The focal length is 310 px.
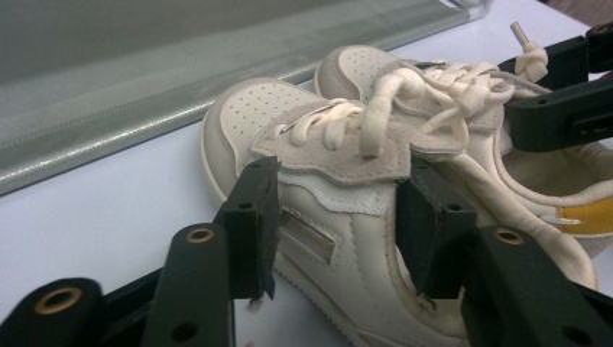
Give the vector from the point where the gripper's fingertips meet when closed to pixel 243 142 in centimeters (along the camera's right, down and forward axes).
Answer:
(-3.4, -2.0, 1.0)

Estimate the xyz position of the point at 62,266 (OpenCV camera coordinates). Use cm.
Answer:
(-9.6, 3.6, 12.2)

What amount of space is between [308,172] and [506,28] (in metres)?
0.317

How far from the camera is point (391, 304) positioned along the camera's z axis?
3.53 inches

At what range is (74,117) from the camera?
6.44 inches

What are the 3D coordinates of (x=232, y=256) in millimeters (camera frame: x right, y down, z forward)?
(-17, 19, 73)

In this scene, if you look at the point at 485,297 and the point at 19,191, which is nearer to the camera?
the point at 485,297

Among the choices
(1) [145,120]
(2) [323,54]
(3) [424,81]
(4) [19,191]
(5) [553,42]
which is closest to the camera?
(3) [424,81]

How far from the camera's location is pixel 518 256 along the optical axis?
61 millimetres

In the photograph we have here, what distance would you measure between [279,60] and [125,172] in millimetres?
124

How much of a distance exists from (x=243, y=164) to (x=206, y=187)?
0.044 metres

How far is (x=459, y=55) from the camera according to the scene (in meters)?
0.260

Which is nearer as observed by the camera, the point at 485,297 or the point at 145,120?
the point at 485,297

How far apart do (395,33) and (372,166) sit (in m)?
0.212

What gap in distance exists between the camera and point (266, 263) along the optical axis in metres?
0.080

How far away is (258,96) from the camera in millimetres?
145

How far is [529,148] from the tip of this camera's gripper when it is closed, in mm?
85

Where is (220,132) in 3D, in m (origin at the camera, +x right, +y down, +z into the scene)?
(-0.037, -0.018, 0.136)

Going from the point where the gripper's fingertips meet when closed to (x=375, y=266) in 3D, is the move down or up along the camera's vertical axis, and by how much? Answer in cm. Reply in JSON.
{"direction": "down", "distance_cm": 1.8}

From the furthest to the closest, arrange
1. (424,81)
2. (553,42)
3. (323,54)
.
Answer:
(553,42) → (323,54) → (424,81)

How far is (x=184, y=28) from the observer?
0.227 metres

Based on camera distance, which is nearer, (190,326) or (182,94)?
(190,326)

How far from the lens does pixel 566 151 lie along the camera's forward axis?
13.4cm

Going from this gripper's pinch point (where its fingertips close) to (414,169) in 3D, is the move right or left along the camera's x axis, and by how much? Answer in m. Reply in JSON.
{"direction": "right", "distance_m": 0.021}

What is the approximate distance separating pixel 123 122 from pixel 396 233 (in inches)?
5.96

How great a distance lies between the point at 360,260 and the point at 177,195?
9.5cm

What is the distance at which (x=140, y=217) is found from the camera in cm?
13.9
